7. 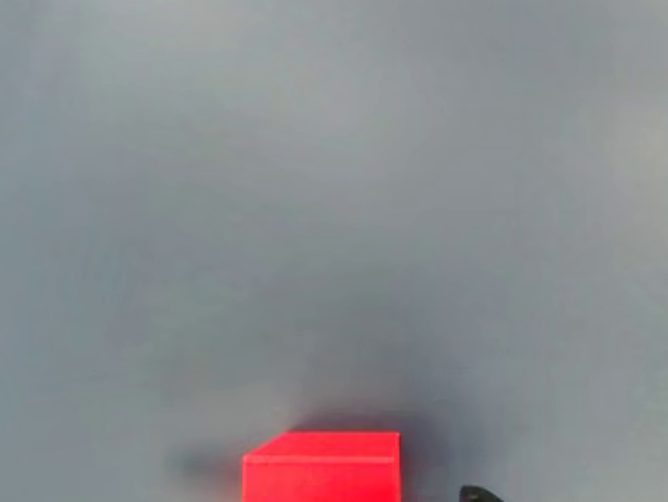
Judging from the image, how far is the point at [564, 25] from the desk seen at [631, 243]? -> About 71 mm apart.
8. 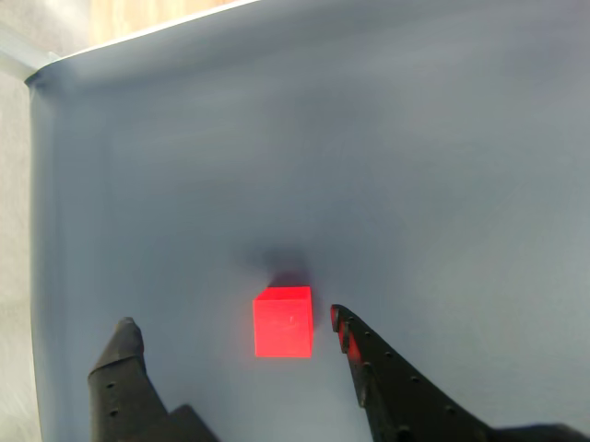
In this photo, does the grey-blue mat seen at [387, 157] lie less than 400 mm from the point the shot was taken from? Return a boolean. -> true
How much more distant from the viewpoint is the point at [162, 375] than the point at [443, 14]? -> I'd say 23 mm.
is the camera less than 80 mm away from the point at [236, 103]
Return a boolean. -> false
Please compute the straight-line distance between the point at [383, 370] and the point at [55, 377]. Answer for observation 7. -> ~101 mm
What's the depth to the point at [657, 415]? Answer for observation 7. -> It's roughly 127 mm from the lens.
